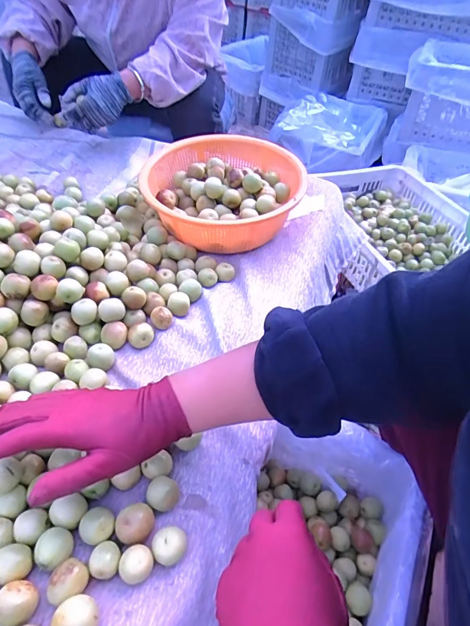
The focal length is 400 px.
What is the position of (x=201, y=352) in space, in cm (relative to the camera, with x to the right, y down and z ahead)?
(-4.2, 4.9, 50.1)

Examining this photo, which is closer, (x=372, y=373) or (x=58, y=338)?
(x=372, y=373)

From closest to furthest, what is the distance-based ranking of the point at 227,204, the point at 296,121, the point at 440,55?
the point at 227,204 → the point at 296,121 → the point at 440,55

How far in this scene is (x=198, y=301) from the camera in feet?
1.84

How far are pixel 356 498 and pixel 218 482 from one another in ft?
1.01

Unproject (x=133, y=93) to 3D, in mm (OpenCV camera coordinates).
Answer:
(-205, -445, 811)

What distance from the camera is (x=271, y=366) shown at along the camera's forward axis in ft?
1.04

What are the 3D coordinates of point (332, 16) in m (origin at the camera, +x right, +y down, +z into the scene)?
(0.330, -1.003, 1.352)

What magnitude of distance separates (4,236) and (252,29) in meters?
2.15

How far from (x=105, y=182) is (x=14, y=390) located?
0.49 meters

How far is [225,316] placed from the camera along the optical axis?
0.53 metres

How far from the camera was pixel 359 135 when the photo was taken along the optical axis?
1.60m

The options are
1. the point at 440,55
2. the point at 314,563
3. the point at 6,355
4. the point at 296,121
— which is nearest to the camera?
the point at 314,563

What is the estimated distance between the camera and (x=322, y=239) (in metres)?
0.68

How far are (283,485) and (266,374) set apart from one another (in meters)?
0.37

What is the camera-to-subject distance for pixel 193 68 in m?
0.85

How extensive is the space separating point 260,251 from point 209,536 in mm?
429

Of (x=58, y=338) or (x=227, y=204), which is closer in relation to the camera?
(x=58, y=338)

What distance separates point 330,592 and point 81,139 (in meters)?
0.95

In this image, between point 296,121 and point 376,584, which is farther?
point 296,121

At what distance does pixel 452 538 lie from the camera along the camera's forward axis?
22.1 cm

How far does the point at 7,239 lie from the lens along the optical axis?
515 mm

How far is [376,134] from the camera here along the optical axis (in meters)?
1.69
